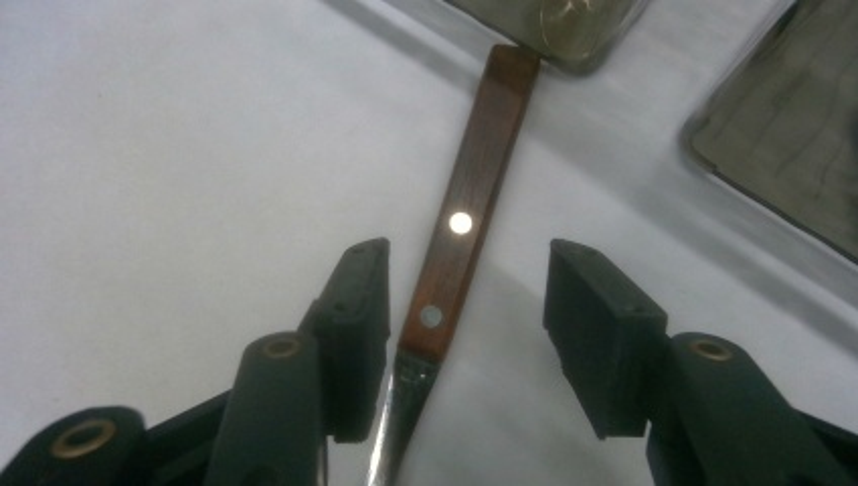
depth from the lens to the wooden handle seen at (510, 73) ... 134 mm.
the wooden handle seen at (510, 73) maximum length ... 97 mm.
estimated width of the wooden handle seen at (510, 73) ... 14 mm.
